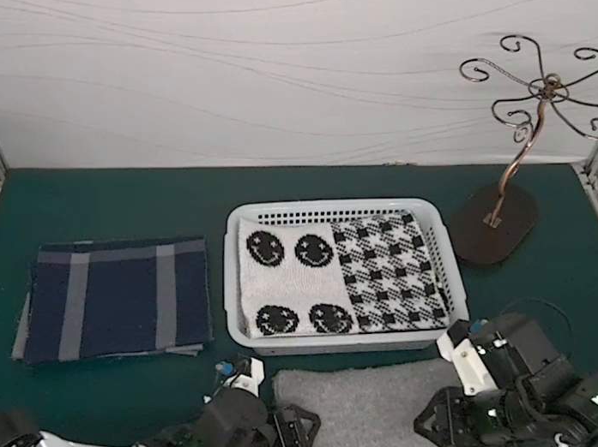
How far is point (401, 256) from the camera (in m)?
0.986
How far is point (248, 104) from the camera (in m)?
1.150
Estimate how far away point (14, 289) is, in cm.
104.3
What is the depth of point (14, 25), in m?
1.008
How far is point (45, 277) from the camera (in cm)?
104.4
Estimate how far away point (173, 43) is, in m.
1.055
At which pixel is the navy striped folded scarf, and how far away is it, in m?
(84, 299), 1.013 m
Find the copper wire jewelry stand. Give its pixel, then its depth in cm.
(492, 224), 112.4 cm
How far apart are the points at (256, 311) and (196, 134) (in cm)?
42.5
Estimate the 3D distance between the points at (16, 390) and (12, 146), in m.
0.506
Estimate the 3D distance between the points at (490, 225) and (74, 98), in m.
0.784
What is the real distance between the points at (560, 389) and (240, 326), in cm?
43.6
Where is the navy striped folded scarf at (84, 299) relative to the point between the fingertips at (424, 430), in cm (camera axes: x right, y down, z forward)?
-49.3, -13.5, 23.3
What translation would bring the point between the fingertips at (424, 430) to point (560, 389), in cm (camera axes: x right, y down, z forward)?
8.9, -9.8, -17.7
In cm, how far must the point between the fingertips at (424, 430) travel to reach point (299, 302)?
25.0
